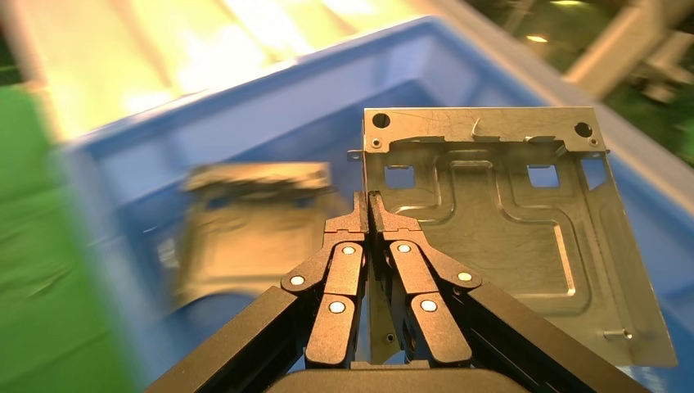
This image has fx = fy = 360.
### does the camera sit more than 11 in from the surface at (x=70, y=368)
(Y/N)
Y

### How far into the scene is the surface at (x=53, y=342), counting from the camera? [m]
0.433 m

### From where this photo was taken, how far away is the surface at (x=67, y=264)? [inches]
19.2 in

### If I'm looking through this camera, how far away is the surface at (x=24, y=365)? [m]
0.413 m

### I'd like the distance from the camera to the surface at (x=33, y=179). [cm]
54.8 cm

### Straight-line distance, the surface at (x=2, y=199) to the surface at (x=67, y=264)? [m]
0.153 m

